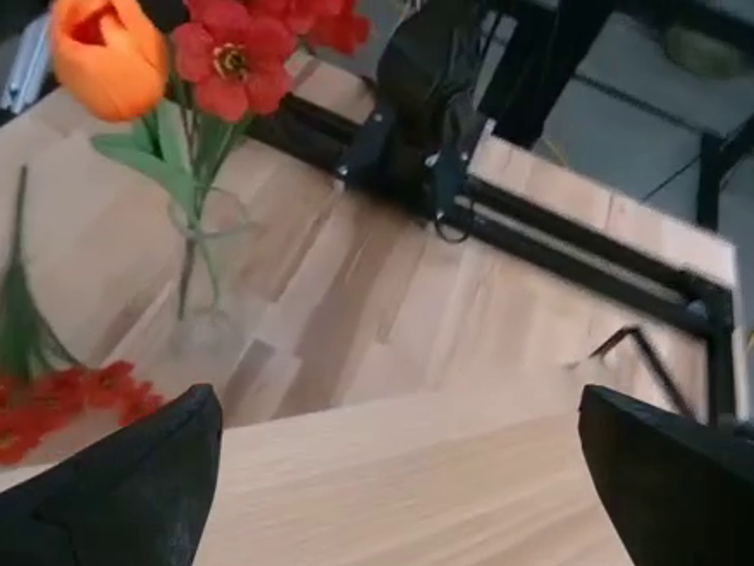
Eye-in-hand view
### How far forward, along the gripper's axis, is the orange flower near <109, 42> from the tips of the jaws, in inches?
approximately 3.3 inches

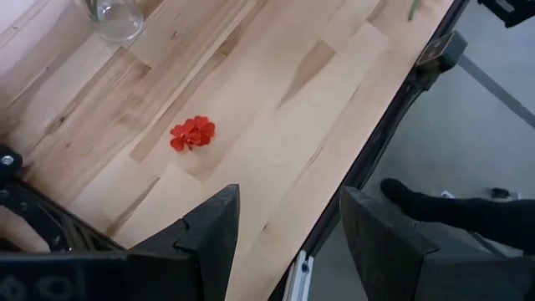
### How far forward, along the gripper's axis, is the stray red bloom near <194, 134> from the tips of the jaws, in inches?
approximately 8.1 inches

